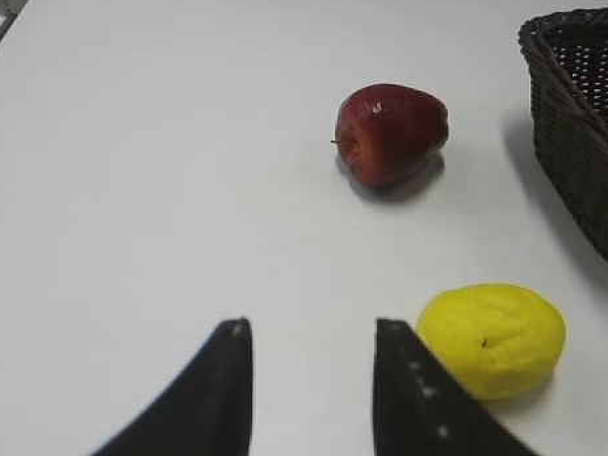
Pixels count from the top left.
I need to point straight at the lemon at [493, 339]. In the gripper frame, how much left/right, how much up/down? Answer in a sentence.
It's 9.5 centimeters right and 11.2 centimeters down in the gripper's frame.
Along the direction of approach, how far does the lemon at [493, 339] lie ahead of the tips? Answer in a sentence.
Projected onto the approach axis, the distance from the fingertips to the lemon at [493, 339] comes to 18.3 centimeters.
